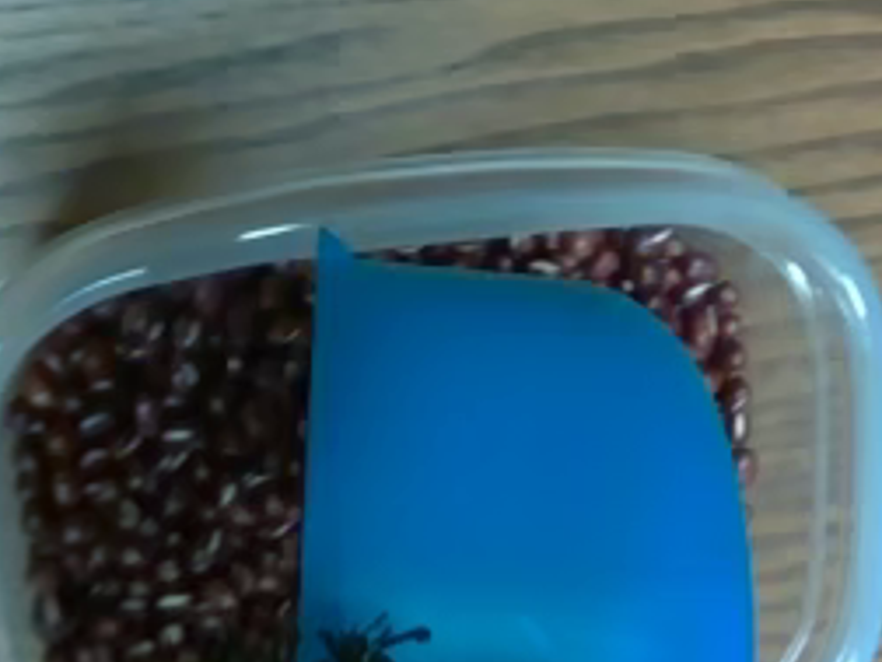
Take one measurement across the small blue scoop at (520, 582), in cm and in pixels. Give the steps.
Real size ~ 4.5 cm
Opposite edges: (306, 573), (750, 593)
Size in the image = sqrt((750 - 306)**2 + (593 - 573)**2) = 444 px
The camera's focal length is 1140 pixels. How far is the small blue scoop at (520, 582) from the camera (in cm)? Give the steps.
Depth = focal length * real size / size in the image = 1140 * 4.5 / 444 = 11.6 cm
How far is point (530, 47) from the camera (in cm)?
24.1
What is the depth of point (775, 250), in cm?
19.0
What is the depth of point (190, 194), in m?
0.232
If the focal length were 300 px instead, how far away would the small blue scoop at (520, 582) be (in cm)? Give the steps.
Depth = focal length * real size / size in the image = 300 * 4.5 / 444 = 3.0 cm
